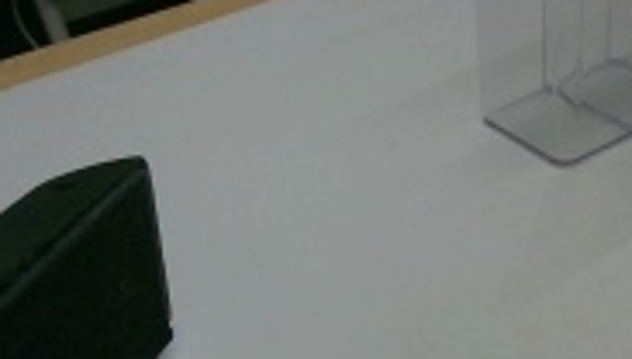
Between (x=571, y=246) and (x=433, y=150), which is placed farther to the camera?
(x=433, y=150)

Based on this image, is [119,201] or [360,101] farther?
[360,101]

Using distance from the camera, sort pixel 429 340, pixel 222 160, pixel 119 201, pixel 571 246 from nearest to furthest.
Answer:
pixel 119 201, pixel 429 340, pixel 571 246, pixel 222 160

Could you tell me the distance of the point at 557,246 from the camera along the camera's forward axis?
0.895 feet

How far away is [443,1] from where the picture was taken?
0.49 meters

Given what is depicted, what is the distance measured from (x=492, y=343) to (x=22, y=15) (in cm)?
182.6

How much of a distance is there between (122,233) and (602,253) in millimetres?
222

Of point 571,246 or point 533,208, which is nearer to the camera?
point 571,246

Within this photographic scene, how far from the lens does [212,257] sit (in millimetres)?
308

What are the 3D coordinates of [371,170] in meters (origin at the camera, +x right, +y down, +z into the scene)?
(0.026, -0.004, 0.339)

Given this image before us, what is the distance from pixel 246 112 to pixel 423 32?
12.2 centimetres

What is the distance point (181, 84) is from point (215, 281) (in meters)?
0.18

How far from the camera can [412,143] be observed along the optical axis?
353 millimetres

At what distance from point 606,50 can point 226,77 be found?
225 mm

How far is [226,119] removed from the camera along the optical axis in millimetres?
403

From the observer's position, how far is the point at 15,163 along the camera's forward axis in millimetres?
401

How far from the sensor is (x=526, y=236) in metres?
0.28

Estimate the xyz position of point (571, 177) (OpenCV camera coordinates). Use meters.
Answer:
(0.109, -0.001, 0.308)

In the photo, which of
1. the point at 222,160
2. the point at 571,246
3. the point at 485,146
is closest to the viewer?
the point at 571,246

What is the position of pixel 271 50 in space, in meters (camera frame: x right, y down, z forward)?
(-0.024, -0.077, 0.464)

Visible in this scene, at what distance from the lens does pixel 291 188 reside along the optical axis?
1.115ft

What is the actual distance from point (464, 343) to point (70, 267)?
188mm

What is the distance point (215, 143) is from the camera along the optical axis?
0.38 meters
